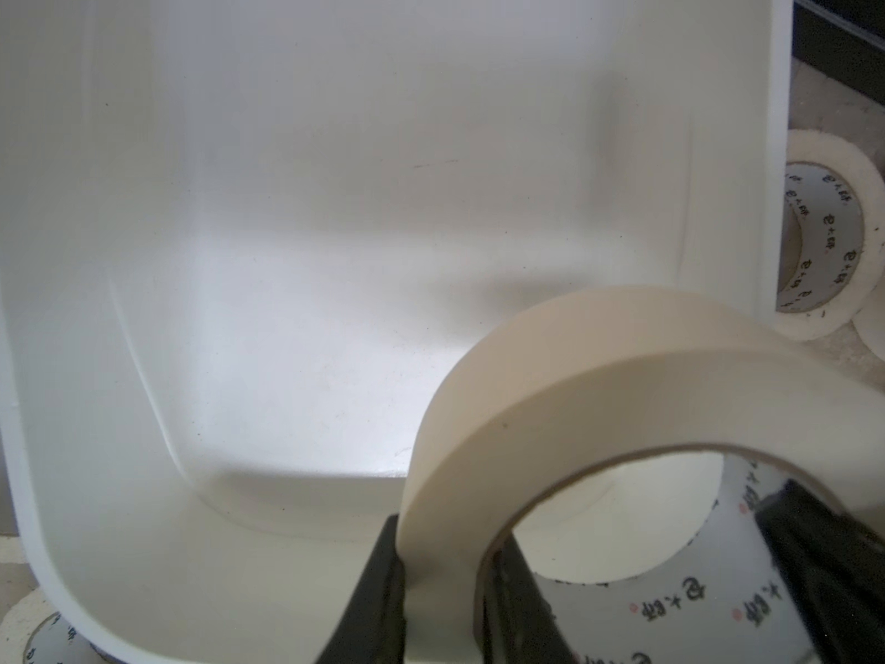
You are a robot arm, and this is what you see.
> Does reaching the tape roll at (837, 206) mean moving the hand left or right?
right
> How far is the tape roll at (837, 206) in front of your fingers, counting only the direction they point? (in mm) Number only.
168
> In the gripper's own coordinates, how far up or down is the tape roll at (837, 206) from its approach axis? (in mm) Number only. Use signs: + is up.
47
